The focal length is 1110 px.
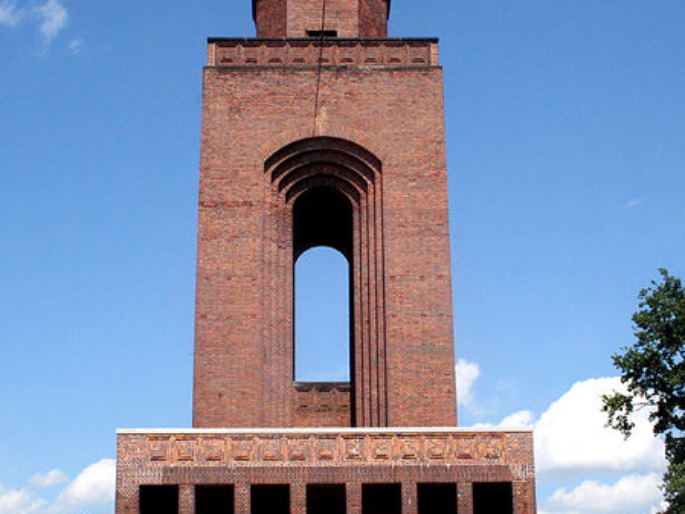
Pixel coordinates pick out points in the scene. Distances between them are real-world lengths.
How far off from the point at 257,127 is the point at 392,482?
9897 mm

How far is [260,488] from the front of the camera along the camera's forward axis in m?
23.9

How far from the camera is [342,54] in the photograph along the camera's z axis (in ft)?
93.6

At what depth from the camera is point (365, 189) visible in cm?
2806

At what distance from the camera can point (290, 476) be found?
22540 millimetres

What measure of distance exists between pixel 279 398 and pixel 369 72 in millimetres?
8564

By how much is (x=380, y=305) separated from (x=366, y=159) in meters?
3.82

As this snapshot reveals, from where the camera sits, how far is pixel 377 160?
27.8 metres

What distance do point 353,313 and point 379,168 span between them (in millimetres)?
3705

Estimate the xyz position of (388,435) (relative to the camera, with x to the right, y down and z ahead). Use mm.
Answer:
(950, 3703, 22985)

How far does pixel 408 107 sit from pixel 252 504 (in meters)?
10.7

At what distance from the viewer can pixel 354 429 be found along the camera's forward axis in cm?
2285

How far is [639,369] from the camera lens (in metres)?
30.9

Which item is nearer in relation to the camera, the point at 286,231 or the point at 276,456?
the point at 276,456

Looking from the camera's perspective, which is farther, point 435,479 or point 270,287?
point 270,287

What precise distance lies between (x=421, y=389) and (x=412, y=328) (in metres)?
1.49

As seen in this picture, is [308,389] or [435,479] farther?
[308,389]

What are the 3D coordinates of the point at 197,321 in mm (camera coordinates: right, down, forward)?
(-3389, 1497, 25936)

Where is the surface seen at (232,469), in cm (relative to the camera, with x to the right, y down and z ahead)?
(-225, 433, 2256)

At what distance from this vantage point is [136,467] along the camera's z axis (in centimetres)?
2242

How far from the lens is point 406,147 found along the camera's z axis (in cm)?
2782
